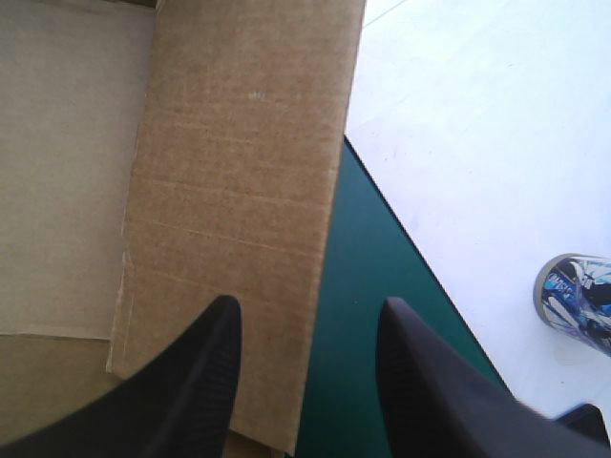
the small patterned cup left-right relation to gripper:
right
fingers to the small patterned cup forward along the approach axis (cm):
13.6
